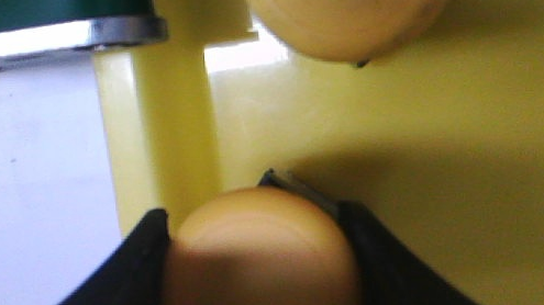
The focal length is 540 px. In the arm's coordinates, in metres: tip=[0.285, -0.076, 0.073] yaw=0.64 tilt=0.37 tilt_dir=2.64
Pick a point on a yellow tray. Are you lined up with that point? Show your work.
Yellow tray: pixel (468, 135)
Where the gripper would land: (263, 249)
Gap right in the image ≈ 0.054 m
Gap up in the image ≈ 0.019 m
Image right, in the arm's axes = (cos(yaw), sin(yaw)) = (cos(0.64), sin(0.64)) = (0.802, 0.597)
Image up, in the arm's axes = (-sin(yaw), cos(yaw)) = (-0.597, 0.802)
Move = gap right × image right + gap up × image up = 0.054 × (0.802, 0.597) + 0.019 × (-0.597, 0.802) = (0.032, 0.047) m
New position = tip + move = (0.285, -0.076) + (0.032, 0.047) = (0.317, -0.029) m
Distance to move = √(0.032² + 0.047²) = 0.057 m
Lined up (within 0.02 m)? 0.057 ≥ 0.02, so no
